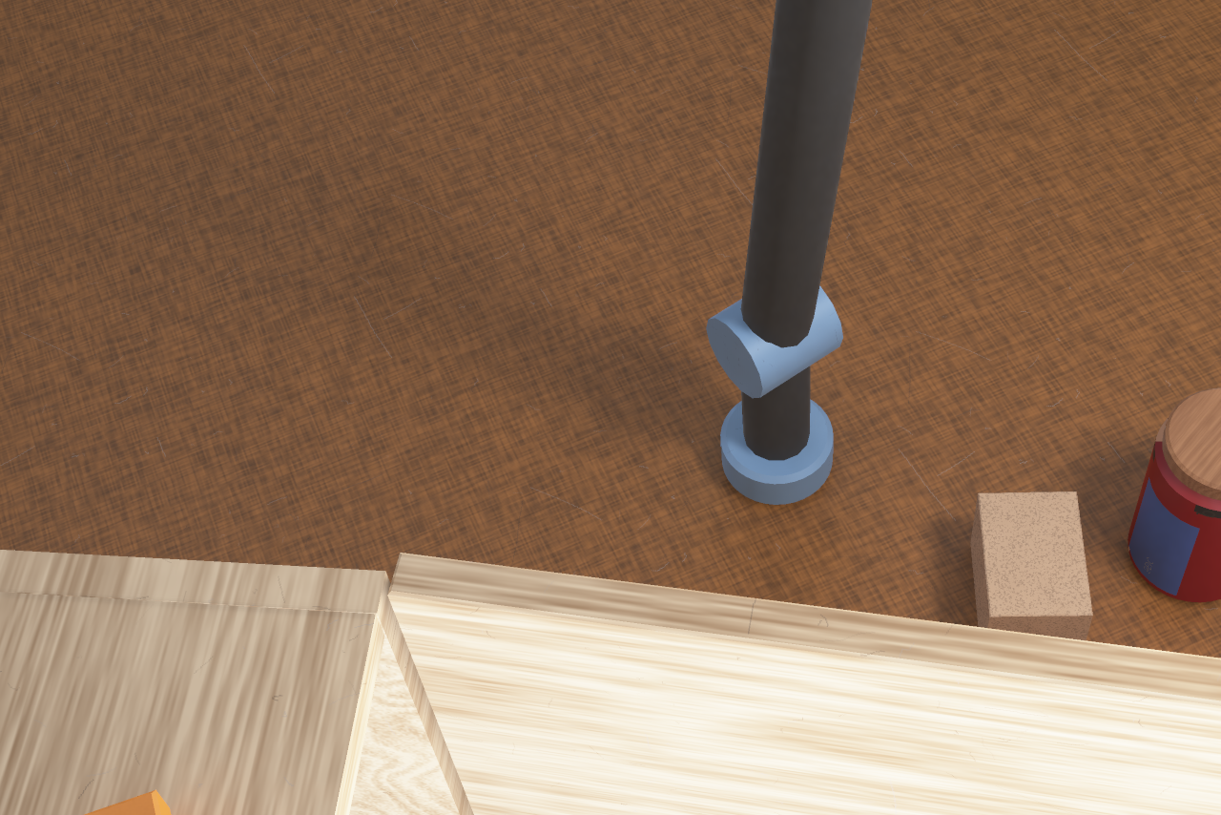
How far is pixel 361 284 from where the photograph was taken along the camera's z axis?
4.615 ft

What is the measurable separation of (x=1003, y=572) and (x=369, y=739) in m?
0.65

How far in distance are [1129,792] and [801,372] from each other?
65.4 cm

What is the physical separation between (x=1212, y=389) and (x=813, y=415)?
0.27m

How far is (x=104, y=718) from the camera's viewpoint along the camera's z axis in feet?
1.64

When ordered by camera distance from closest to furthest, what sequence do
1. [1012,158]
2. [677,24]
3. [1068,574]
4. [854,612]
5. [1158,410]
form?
[854,612] < [1068,574] < [1158,410] < [1012,158] < [677,24]

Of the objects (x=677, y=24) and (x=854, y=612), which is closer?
(x=854, y=612)

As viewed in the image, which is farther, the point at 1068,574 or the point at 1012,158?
the point at 1012,158

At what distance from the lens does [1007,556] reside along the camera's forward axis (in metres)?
1.15

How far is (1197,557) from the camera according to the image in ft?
3.75

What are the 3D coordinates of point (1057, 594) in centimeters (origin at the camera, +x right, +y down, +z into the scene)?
(27.8, 11.6, 113.2)

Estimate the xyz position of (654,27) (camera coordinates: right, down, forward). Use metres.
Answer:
(0.038, -0.321, 1.537)

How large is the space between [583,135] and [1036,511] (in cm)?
51.4

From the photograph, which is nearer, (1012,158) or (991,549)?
(991,549)

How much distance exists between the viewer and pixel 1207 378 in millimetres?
1290

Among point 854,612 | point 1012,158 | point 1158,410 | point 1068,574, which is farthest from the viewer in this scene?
point 1012,158

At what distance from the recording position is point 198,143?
150.7cm

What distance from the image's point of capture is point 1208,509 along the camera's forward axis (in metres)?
1.09

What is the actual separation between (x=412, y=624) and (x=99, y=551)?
32.32 inches

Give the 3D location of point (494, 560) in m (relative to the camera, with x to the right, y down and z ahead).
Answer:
(-0.080, 0.106, 1.257)

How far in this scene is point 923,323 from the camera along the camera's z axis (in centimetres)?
133.9

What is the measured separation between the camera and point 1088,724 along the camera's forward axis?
0.50 meters

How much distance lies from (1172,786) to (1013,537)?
64.4 cm
